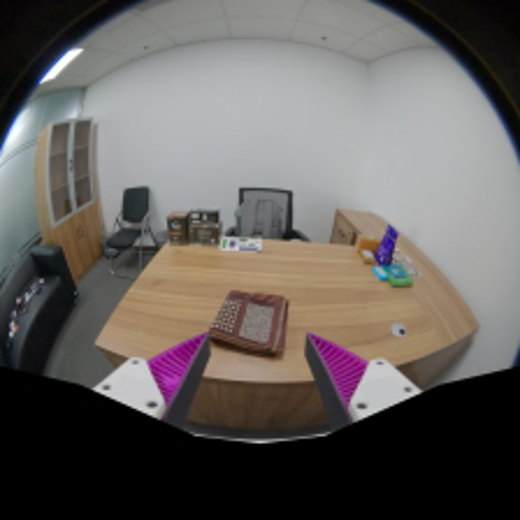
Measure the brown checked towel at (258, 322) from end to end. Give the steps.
True size ≈ 17.9 cm
Edge pixels: (215, 318), (285, 325)
Size in the image = √((285 - 215)² + (325 - 318)²) = 70 px
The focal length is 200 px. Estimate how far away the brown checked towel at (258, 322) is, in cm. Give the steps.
Distance = focal length × true size / size in the image = 200 × 17.9 / 70 = 51.1 cm
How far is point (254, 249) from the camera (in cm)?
92.1
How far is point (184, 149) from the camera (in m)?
1.687
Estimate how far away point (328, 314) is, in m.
0.593
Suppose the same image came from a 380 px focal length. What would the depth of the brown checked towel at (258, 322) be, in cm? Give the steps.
Distance = focal length × true size / size in the image = 380 × 17.9 / 70 = 97.2 cm
